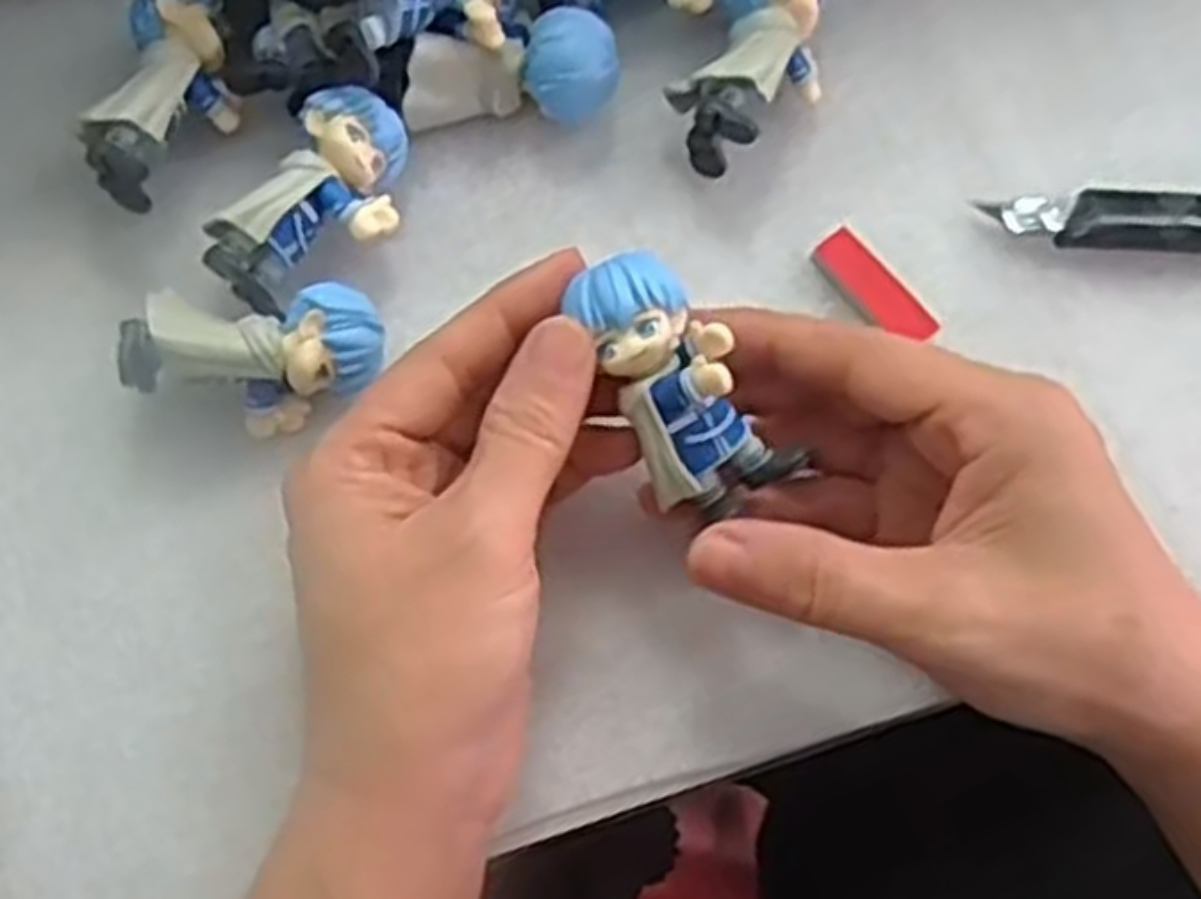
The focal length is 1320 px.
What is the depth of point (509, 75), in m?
0.339
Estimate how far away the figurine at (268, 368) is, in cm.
32.6
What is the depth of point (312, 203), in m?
0.326
